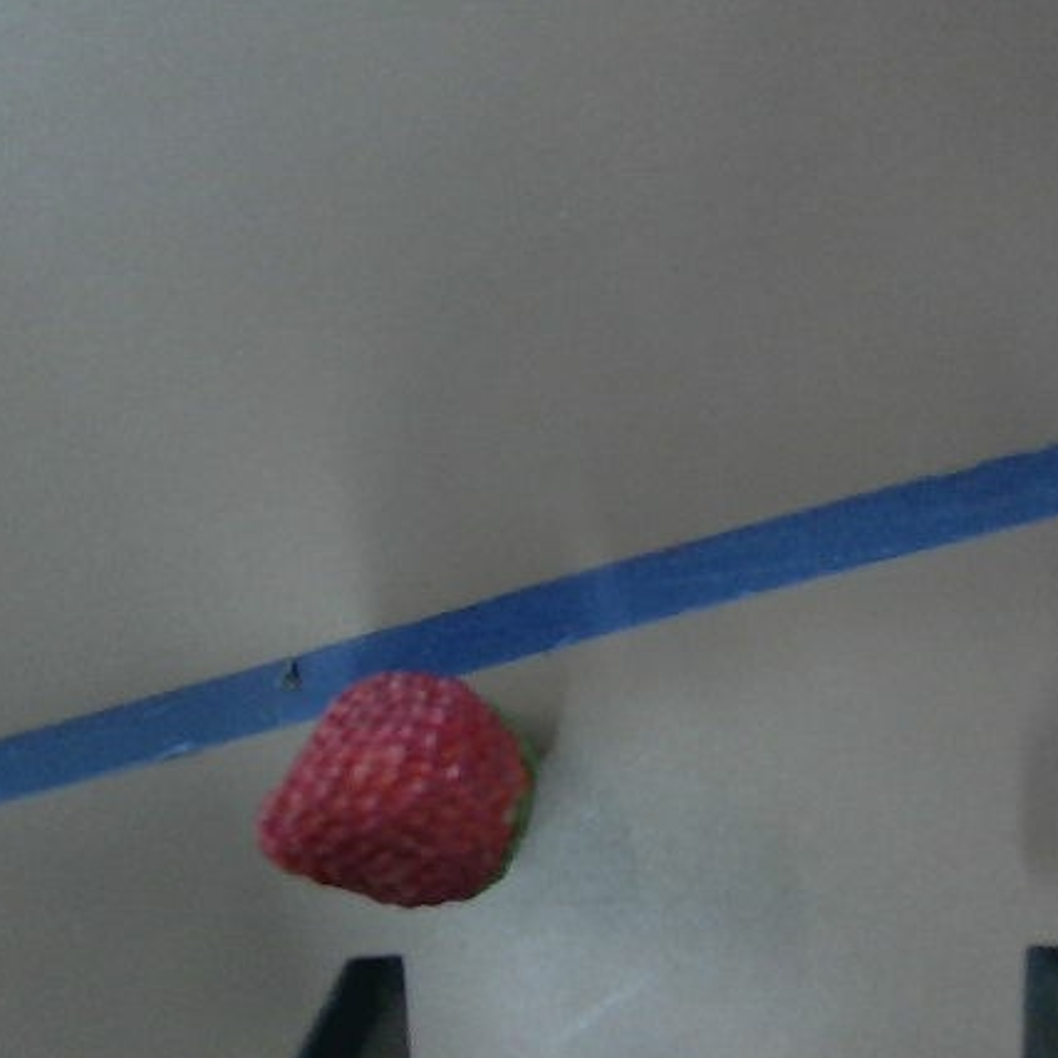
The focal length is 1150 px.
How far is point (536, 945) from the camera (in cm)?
17.6
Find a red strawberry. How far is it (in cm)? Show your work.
Pixel: (402, 806)
Opposite edges: (300, 751), (521, 825)
Span in the image = sqrt((521 - 300)^2 + (825 - 751)^2) = 233 px
Real span: about 3.3 cm
Distance from the camera = focal length * real span / span in the image = 1150 * 3.3 / 233 = 16.3 cm
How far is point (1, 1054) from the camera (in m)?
0.187
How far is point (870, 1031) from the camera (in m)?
0.174
